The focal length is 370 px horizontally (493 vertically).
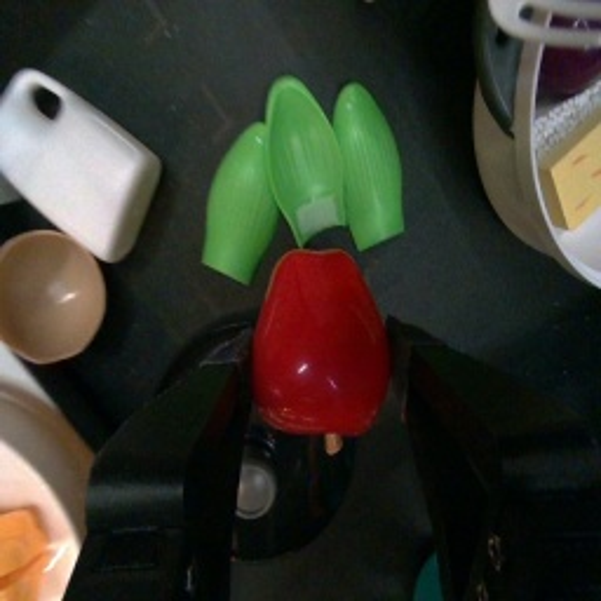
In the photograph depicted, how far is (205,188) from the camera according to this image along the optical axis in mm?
252
